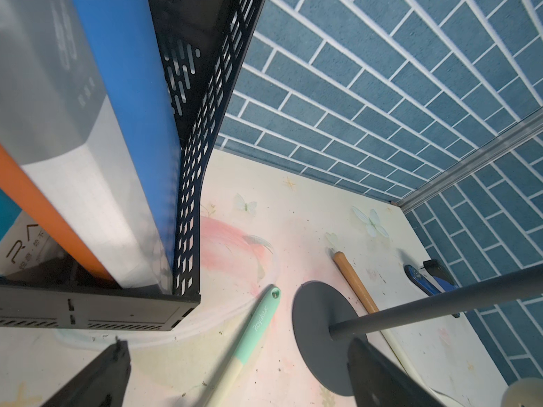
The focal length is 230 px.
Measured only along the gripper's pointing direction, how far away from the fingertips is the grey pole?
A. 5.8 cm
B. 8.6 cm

B

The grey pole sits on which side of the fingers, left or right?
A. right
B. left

A

